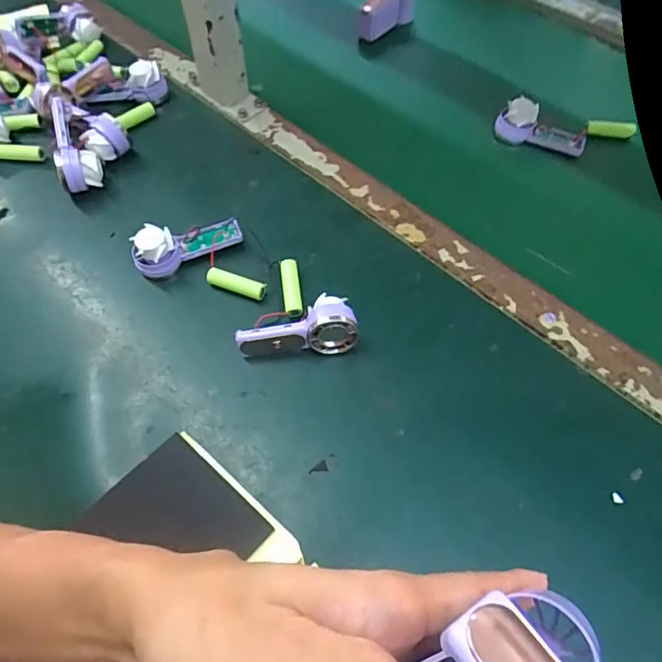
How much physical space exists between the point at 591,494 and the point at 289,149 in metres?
0.42

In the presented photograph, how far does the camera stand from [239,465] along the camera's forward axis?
36.7cm

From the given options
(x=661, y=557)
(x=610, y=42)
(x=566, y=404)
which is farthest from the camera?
(x=610, y=42)

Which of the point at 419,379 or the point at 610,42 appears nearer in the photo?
the point at 419,379

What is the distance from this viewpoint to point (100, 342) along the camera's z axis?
1.405 ft

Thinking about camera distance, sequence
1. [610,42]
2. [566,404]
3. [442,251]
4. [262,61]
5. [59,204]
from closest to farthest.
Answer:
[566,404], [442,251], [59,204], [262,61], [610,42]

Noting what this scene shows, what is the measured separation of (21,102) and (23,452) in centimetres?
41.6

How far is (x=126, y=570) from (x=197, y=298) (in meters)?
0.28

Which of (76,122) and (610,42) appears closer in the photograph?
(76,122)

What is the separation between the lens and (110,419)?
0.39 meters

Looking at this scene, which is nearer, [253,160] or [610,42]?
[253,160]

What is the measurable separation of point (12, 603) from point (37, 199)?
16.62 inches

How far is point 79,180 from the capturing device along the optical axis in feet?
1.66

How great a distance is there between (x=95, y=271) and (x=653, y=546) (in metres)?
0.49

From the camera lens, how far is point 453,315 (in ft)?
1.43

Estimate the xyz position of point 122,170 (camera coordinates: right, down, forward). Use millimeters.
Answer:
(-216, -167, 534)

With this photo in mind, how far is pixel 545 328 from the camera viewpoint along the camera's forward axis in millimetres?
426

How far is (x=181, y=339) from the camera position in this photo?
0.43m

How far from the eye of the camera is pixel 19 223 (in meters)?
0.51

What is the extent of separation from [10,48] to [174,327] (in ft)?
1.47

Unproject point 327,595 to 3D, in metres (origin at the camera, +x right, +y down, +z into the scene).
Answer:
(-0.001, 0.092, 0.179)

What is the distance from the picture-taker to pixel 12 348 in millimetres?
426

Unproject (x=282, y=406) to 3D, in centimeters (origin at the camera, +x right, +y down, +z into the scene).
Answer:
(-3.7, 5.8, 39.2)
